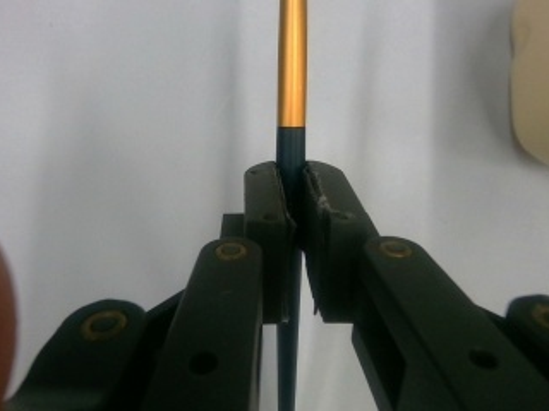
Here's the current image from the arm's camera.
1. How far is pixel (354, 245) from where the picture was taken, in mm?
It's about 78 millimeters away.
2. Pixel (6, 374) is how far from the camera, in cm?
It's about 13.1 centimeters away.
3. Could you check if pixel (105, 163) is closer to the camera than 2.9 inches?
nope
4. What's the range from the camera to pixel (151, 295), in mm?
About 145 millimeters.
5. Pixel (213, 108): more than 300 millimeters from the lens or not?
nope
